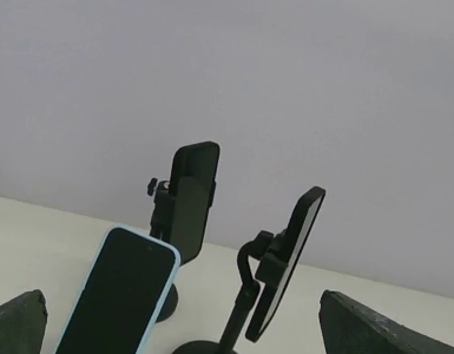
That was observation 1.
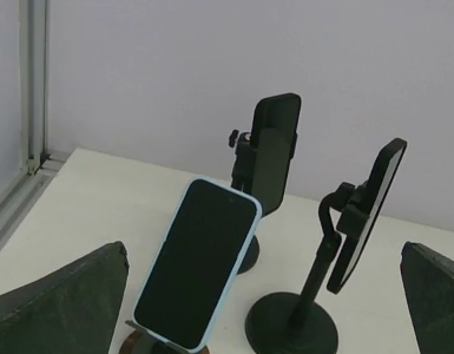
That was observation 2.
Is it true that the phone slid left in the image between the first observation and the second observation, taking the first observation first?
No.

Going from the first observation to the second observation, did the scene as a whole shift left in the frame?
No.

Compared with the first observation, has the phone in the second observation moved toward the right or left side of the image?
Right.

